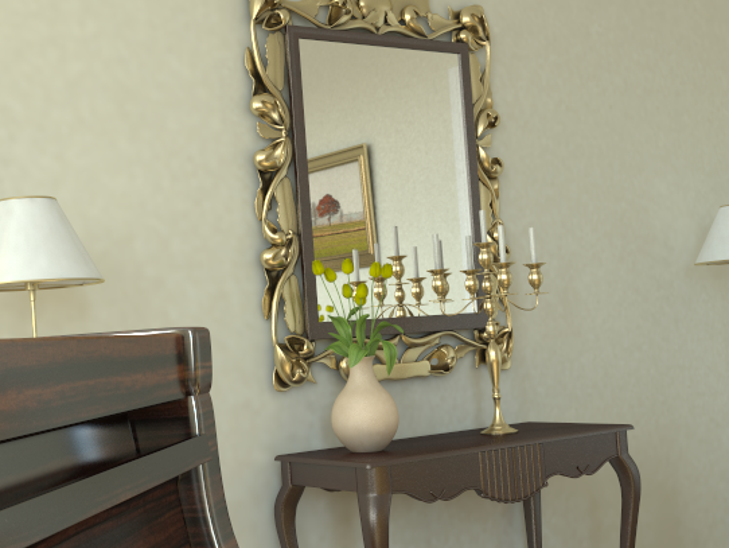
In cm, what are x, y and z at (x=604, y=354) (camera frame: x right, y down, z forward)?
(95, 32, 488)

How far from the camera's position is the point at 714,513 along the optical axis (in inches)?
206

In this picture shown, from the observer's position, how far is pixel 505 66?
4.66m

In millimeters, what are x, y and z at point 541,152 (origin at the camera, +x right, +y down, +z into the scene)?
(682, -470, 4748)

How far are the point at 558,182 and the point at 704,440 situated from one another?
1.33 meters

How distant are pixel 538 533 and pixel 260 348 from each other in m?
1.33

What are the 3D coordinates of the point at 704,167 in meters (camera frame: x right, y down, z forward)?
(1.46, -0.46, 5.38)

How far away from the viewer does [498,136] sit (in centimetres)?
461

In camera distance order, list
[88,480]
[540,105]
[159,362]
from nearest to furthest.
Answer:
[88,480] → [159,362] → [540,105]

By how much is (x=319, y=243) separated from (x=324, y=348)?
0.35m

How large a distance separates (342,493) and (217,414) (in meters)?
0.56

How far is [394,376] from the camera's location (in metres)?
4.14

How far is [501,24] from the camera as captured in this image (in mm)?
4669

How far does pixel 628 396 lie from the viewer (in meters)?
4.95

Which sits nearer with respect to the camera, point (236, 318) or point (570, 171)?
point (236, 318)

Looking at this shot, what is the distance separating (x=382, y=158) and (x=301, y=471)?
115 cm

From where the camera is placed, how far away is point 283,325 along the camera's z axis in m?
3.92

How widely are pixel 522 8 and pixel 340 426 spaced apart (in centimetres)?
197

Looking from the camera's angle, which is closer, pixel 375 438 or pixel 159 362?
pixel 159 362

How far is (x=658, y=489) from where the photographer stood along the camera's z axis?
5012 millimetres

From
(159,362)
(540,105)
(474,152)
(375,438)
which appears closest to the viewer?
(159,362)

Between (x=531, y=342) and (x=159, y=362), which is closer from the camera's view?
(x=159, y=362)

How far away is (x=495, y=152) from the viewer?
459cm
